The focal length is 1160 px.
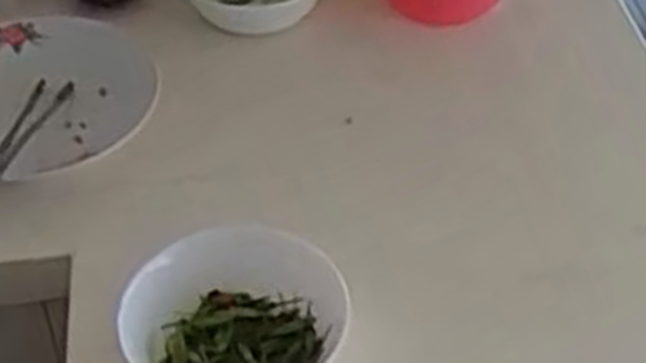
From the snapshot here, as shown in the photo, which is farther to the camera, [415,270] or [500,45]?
[500,45]

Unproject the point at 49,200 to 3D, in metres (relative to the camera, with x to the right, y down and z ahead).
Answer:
(-0.206, 0.014, 0.876)

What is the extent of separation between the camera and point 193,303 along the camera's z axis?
2.555 ft

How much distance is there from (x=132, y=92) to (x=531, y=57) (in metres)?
0.336

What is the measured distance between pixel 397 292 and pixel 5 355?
32.3cm

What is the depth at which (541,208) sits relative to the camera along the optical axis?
0.868 meters

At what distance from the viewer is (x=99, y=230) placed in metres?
0.892

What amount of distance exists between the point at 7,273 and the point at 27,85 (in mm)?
187

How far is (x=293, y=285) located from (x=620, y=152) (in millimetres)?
281

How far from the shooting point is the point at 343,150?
36.26 inches

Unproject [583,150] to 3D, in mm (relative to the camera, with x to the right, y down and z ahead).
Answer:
(203, -24, 892)

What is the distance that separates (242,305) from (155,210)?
0.144 meters

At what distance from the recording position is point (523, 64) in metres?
0.966

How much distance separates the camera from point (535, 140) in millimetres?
905

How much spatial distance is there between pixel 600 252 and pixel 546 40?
0.214 metres

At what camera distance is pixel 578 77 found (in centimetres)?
93.5

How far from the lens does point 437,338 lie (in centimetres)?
81.8

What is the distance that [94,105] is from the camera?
0.948 m

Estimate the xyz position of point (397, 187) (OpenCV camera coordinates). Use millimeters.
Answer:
(57, 4, 890)

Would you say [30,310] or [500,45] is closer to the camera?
[30,310]
